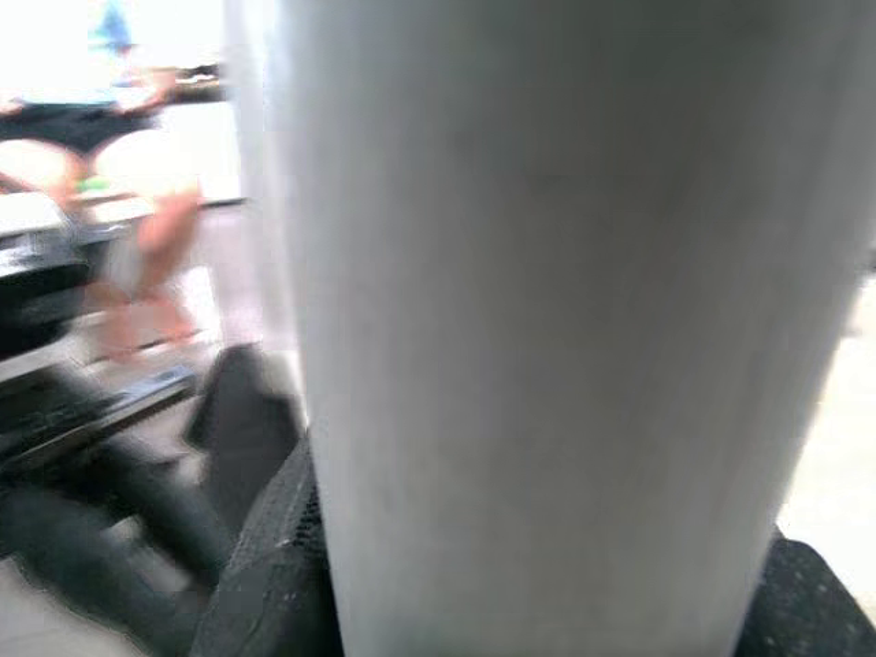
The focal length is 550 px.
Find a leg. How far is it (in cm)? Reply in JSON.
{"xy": [549, 315], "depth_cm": 4.6}
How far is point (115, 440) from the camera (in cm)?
18.6
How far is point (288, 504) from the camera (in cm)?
6.9
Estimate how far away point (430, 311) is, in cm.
4.8
